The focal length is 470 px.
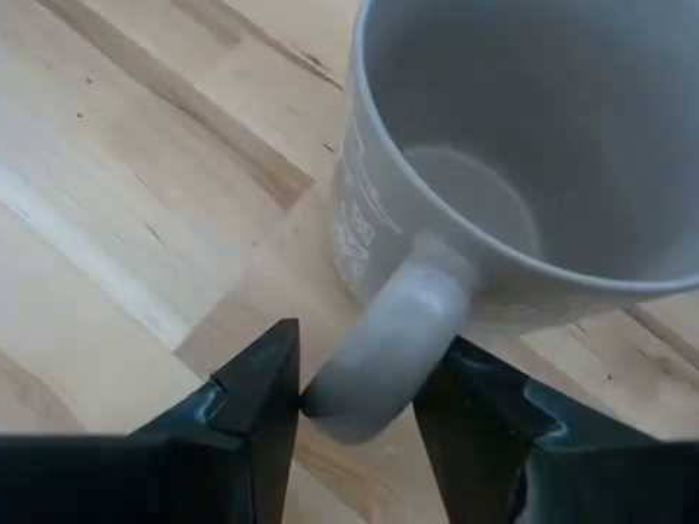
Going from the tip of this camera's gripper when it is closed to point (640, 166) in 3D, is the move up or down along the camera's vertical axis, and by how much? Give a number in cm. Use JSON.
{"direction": "up", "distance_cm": 4.5}

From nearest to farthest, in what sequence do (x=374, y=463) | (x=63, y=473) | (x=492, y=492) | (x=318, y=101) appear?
(x=63, y=473) → (x=492, y=492) → (x=374, y=463) → (x=318, y=101)

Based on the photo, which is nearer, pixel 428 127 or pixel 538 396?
pixel 538 396

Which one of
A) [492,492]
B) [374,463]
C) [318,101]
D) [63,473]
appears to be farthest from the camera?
[318,101]

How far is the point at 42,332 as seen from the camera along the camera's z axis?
0.171 meters

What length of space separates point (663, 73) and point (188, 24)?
0.197m

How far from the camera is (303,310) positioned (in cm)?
18.9

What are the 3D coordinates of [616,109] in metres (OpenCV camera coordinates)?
(0.078, -0.045, 0.145)

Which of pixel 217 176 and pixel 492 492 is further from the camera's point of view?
pixel 217 176

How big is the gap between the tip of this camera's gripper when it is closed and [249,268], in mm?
94

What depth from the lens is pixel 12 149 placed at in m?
0.188

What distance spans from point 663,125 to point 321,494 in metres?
0.158

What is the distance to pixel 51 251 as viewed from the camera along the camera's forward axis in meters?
0.180

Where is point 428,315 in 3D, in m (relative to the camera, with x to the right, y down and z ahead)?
(0.014, 0.009, 0.084)

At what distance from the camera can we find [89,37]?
0.210 meters

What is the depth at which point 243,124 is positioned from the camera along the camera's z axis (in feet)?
0.693

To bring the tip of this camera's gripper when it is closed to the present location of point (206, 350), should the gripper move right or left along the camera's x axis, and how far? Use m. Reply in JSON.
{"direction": "left", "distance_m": 0.056}

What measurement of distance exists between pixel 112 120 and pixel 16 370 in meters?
0.112

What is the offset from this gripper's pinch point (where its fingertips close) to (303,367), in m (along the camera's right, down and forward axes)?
(-0.018, 0.023, 0.071)

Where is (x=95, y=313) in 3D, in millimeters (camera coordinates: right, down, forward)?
(-100, 20, 176)

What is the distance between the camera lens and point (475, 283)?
91 millimetres

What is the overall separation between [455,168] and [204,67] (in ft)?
0.412

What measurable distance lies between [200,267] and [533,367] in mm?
140

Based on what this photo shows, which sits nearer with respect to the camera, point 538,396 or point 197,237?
point 538,396

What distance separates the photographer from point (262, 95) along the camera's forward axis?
0.217m

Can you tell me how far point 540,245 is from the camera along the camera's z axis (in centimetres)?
18.3

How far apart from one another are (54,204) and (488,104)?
0.174 m
